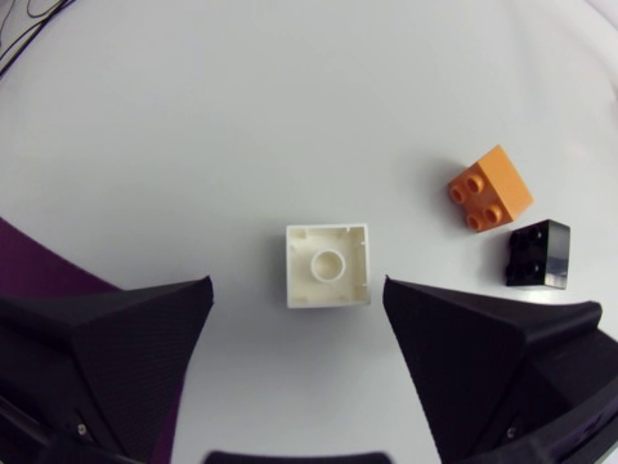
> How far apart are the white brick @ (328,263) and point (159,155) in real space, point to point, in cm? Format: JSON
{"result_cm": 10.8}
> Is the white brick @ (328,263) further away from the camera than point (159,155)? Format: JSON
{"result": false}
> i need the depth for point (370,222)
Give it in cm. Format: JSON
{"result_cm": 13.5}
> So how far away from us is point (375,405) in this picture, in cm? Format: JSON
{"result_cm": 12.1}
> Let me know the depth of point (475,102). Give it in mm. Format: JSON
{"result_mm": 147}
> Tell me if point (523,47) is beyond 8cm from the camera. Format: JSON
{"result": true}
